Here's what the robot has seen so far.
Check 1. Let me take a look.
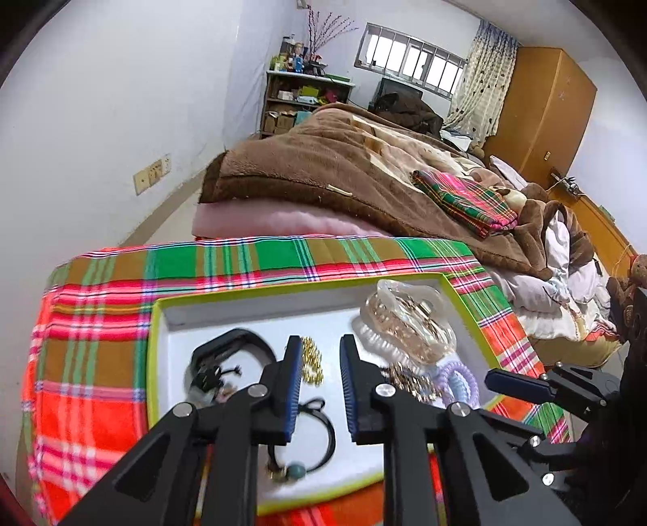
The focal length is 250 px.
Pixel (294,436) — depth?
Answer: Depth: 0.145 m.
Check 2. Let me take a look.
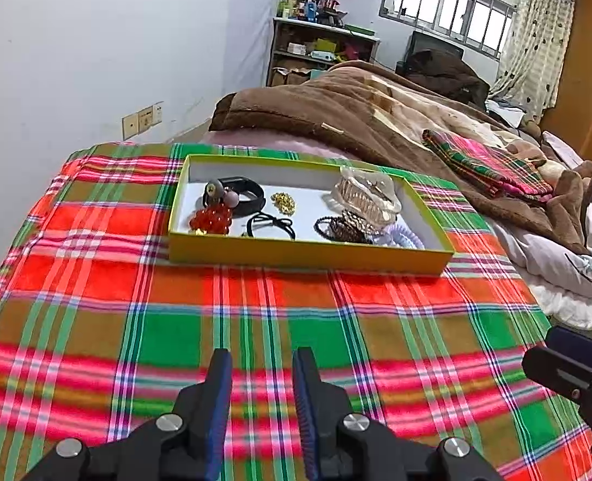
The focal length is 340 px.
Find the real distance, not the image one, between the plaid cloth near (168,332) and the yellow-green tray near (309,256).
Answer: They're about 0.134 m apart.
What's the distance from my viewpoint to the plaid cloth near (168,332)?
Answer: The camera is 0.221 m from the plaid cloth near (168,332).
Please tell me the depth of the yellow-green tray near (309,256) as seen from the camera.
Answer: Depth: 0.290 m.
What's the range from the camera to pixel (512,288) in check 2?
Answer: Looks like 0.348 m.
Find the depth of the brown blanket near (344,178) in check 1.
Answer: It's about 0.405 m away.
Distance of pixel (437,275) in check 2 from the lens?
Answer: That's 0.334 m.
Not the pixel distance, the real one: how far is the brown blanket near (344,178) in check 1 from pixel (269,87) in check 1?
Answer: Best guess: 1.933 m.
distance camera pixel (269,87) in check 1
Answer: About 1.616 m from the camera.
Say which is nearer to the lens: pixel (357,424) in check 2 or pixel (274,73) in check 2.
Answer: Pixel (357,424) in check 2 sits closer.
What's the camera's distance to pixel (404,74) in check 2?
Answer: Around 2.078 m.
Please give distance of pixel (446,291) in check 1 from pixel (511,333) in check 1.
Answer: Around 0.133 m, point to point.
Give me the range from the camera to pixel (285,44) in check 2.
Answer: Depth: 2.165 m.
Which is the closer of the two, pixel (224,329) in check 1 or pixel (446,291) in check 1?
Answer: I'd say pixel (224,329) in check 1.
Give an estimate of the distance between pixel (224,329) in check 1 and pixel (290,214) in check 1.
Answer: Close to 0.208 m.
